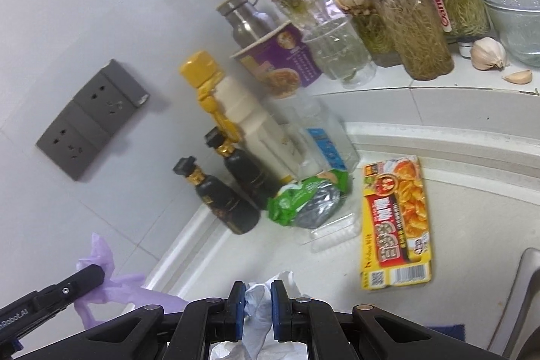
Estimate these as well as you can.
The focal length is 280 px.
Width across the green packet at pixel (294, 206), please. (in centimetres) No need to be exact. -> 6 centimetres.
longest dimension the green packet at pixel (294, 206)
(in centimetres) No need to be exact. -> 11 centimetres.
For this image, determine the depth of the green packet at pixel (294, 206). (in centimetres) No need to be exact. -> 37 centimetres.
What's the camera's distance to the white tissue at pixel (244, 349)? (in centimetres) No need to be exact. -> 11 centimetres.
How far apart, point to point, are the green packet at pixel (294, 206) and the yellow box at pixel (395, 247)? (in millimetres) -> 154 millimetres.
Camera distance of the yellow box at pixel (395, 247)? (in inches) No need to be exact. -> 10 inches.
